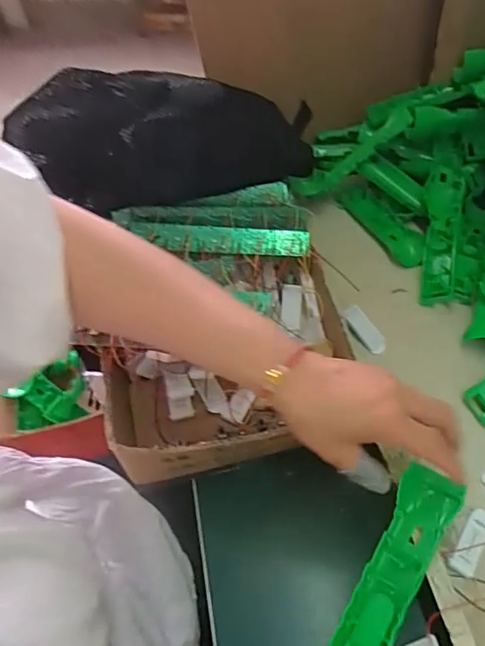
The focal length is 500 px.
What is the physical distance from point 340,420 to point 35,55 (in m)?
1.713

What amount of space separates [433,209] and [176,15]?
1560 mm

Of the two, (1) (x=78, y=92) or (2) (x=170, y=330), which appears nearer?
(2) (x=170, y=330)

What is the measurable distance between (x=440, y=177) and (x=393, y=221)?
0.077 meters

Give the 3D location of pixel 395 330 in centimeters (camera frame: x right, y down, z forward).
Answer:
(17.2, 1.1, 51.8)

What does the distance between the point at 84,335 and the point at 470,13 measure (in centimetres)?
63.0

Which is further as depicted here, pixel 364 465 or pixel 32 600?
pixel 364 465

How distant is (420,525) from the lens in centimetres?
34.8

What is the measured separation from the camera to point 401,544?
1.139 feet

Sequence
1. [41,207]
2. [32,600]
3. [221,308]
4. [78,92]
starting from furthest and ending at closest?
[78,92] > [221,308] > [41,207] > [32,600]

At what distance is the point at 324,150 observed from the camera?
0.682 meters

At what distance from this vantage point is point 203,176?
1.670ft

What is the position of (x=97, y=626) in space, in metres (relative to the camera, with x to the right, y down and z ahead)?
(-0.071, 0.162, 0.270)

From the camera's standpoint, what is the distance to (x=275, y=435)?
0.393 metres

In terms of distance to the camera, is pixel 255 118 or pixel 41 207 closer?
pixel 41 207

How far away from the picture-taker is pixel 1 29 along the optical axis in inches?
64.08

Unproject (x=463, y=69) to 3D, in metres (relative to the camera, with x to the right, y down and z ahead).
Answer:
(0.262, -0.288, 0.562)

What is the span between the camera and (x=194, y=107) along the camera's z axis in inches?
19.66

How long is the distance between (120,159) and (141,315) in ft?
0.684

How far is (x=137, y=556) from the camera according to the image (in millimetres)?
444

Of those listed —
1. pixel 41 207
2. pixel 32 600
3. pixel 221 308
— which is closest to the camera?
pixel 32 600

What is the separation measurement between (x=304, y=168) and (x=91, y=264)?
0.287m

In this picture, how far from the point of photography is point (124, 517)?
467 mm
